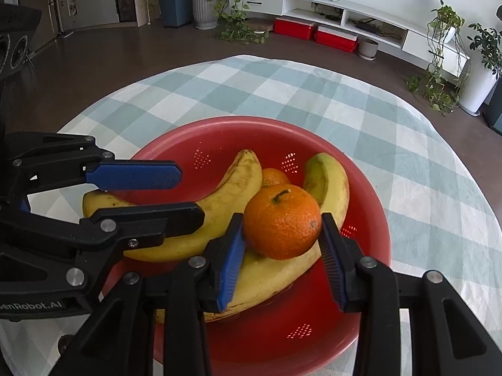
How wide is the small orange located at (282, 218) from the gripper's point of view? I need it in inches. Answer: Around 1.4 inches.
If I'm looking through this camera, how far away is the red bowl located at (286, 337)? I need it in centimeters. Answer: Around 10.7 centimeters.
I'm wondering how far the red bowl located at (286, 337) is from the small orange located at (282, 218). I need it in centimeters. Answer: Around 8.0 centimeters.
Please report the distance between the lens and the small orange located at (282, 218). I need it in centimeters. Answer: Around 9.8 centimeters.
